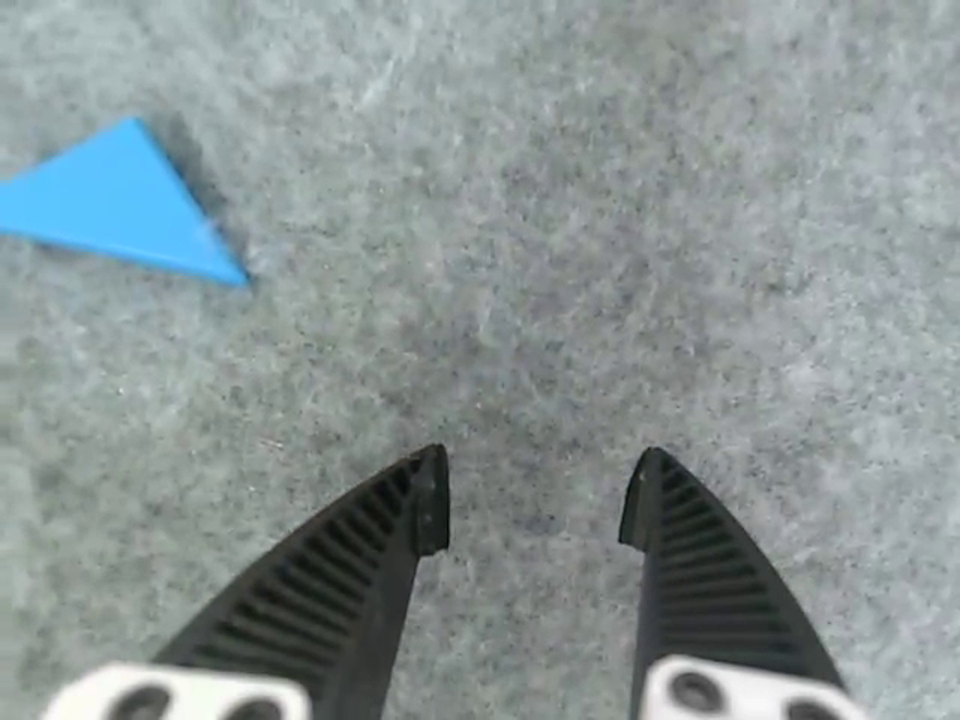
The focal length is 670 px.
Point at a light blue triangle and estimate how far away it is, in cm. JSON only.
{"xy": [122, 210], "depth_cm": 11.8}
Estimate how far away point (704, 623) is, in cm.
8.5
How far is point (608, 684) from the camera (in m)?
0.141
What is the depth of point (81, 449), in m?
0.126
